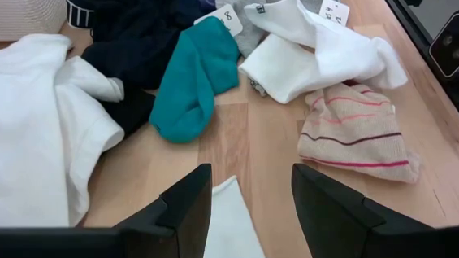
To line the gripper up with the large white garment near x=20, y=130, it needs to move 16.9 centimetres left.
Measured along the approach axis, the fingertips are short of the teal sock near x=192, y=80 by 16.4 centimetres.
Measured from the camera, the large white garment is 20.1 centimetres away.
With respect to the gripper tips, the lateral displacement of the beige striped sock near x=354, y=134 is 9.0 centimetres right.
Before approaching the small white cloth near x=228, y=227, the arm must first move 0.9 centimetres left and 7.5 centimetres down.
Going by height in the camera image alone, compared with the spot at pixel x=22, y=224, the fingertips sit higher.
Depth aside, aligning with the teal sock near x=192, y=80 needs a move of 4.5 centimetres left and 1.4 centimetres up.
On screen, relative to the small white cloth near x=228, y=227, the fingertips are higher.
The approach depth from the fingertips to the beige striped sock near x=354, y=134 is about 9.7 centimetres.
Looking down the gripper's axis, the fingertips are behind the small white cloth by 6.0 centimetres.
